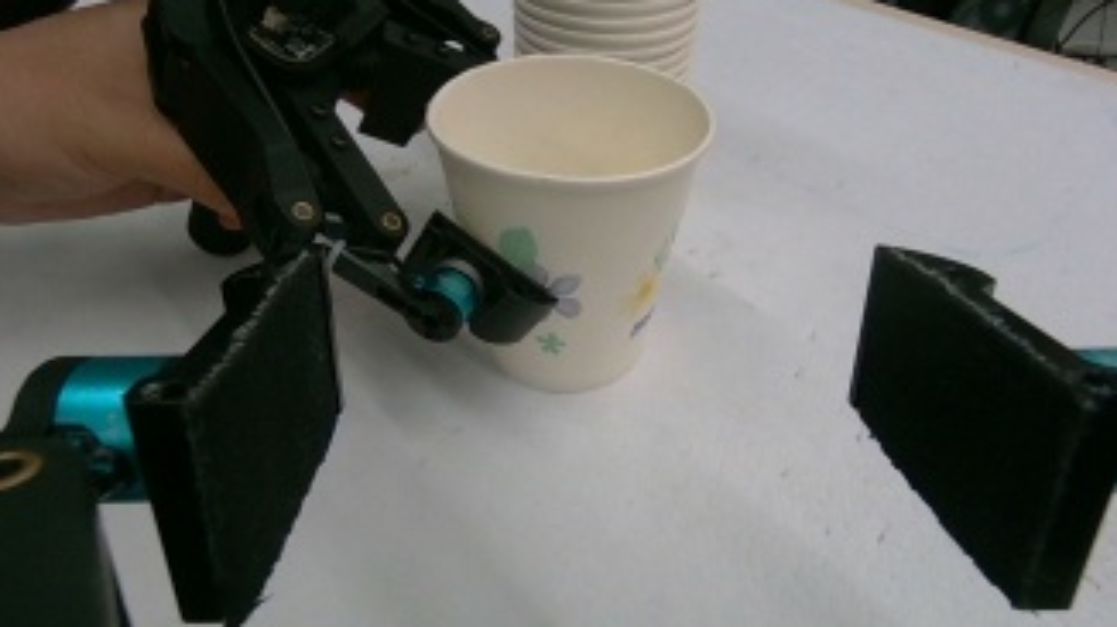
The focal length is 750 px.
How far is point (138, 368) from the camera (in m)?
0.081
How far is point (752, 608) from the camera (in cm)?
17.9
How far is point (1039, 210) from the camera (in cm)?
30.0
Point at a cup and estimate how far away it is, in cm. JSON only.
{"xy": [577, 210], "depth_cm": 17.9}
